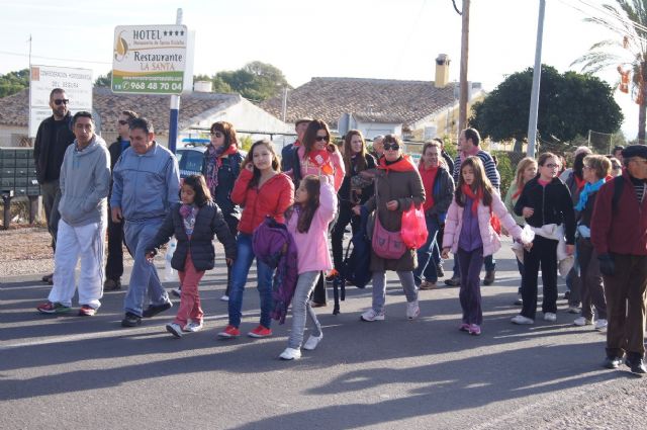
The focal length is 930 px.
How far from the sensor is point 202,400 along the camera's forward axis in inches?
247

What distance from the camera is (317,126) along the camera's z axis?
9.05m

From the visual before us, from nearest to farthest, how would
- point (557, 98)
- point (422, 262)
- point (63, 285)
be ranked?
point (63, 285) → point (422, 262) → point (557, 98)

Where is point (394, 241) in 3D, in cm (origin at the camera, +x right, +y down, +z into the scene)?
(70, 26, 916)

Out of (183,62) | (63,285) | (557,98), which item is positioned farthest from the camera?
(557,98)

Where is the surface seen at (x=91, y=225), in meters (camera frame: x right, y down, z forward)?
(-2.24, 0.10, 8.98)

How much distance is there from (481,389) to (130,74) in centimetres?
1015

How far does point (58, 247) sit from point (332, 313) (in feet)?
9.35

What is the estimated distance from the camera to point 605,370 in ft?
25.4

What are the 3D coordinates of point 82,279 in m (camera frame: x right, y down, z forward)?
(-2.32, 0.62, 8.95)

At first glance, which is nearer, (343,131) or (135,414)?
(135,414)

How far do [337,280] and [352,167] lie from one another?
1534 mm

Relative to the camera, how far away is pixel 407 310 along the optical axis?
9.63 m

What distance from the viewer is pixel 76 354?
290 inches

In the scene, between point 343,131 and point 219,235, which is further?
point 343,131

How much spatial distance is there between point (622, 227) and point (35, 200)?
520 inches

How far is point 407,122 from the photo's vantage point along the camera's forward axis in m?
57.6

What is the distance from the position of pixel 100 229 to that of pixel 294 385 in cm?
321

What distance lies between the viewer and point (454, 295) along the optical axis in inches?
443

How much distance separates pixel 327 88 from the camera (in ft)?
216

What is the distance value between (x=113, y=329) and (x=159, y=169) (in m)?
1.53

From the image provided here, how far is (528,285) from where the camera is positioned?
31.6 feet

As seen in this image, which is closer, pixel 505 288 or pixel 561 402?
pixel 561 402
